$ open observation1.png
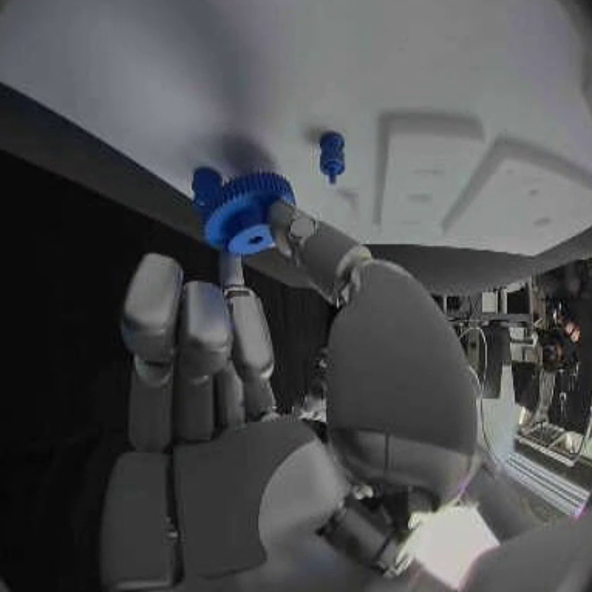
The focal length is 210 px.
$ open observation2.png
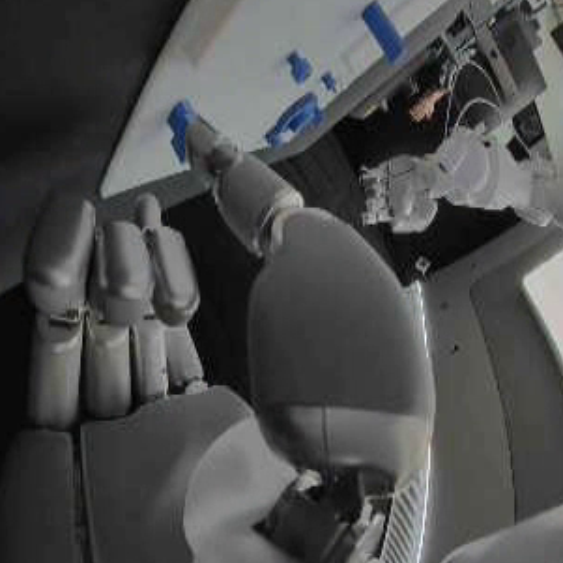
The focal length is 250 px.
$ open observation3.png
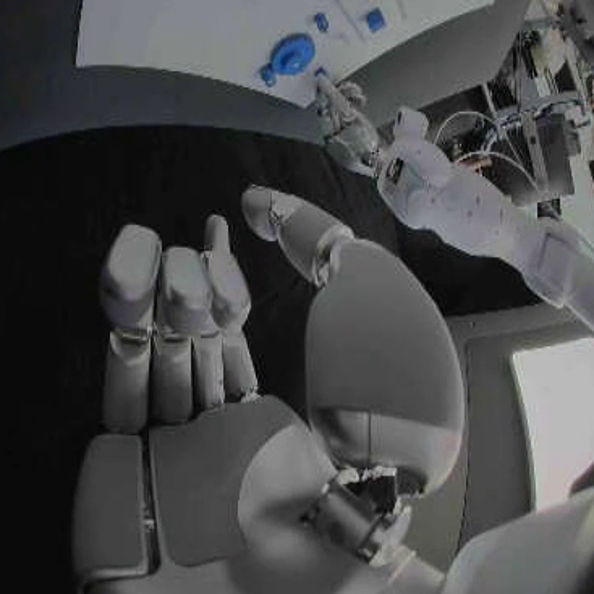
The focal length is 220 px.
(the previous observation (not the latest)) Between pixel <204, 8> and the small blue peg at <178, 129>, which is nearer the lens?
Pixel <204, 8>.
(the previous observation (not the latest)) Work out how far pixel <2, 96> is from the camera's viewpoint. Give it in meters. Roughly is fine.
0.04m.
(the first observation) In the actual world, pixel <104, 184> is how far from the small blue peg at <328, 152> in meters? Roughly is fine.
0.21m.
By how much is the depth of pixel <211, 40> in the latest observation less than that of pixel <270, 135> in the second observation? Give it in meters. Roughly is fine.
0.15m.
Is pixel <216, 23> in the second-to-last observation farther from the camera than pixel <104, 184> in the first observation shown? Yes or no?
No.
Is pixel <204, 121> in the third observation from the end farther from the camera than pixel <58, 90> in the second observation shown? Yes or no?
Yes.
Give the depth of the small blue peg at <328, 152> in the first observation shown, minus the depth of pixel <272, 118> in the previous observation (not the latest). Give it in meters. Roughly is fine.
-0.17m.
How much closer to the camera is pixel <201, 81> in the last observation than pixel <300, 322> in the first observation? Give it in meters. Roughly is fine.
1.69m.
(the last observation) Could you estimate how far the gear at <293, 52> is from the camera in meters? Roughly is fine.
0.20m.
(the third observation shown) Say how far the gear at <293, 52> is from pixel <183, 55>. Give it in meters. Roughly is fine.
0.13m.
